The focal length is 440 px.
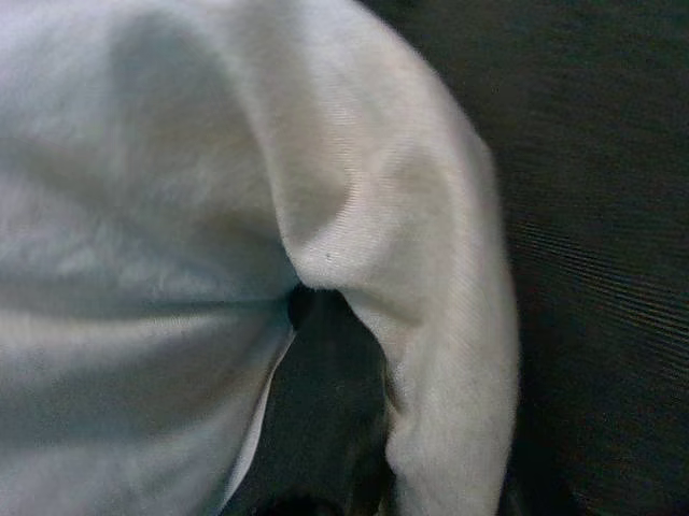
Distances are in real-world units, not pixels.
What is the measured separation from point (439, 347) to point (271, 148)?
3.7 centimetres

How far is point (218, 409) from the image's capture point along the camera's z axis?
0.079 m

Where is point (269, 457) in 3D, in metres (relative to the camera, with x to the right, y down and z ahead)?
(-0.010, 0.026, 0.056)

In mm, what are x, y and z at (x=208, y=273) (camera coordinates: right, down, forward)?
(-22, 3, 72)

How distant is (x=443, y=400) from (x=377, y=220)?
0.085ft

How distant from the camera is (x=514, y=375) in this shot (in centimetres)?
6.1

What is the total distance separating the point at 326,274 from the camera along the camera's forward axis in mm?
65

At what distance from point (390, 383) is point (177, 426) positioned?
40 mm

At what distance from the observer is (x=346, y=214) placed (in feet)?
0.209

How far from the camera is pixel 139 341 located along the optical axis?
0.070 m

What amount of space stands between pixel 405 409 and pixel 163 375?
4.0 centimetres

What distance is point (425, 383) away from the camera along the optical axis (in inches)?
2.40

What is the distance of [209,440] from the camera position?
0.257ft

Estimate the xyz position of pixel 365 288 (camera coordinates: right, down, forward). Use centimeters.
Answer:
(0.3, 0.5, 6.4)

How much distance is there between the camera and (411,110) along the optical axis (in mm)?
62

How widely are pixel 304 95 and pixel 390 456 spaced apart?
0.052 metres

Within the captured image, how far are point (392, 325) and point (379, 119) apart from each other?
3.0 centimetres

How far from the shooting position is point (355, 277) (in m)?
0.064
